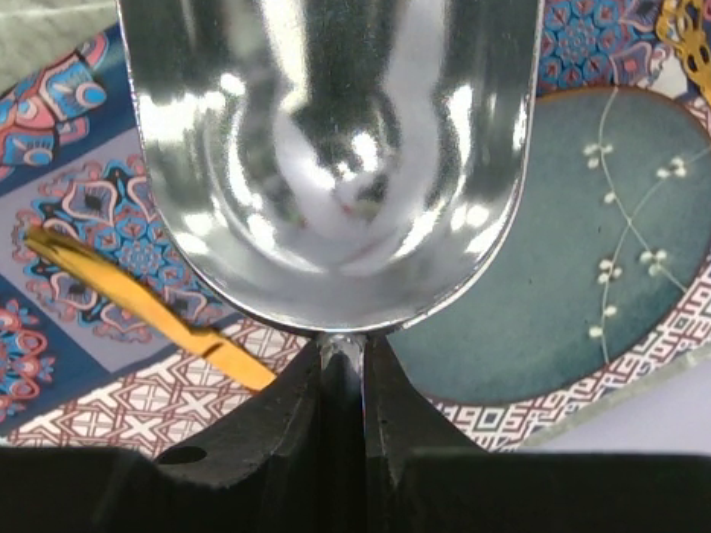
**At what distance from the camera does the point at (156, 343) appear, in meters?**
0.327 m.

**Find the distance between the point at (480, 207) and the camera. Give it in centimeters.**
Its depth is about 11.8 cm.

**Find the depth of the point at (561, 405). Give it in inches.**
Estimated at 17.8 in.

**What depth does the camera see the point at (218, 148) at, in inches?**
Around 4.4 in.

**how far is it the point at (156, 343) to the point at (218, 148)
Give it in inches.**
It comes to 9.4 in.

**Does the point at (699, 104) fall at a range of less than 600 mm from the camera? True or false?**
true

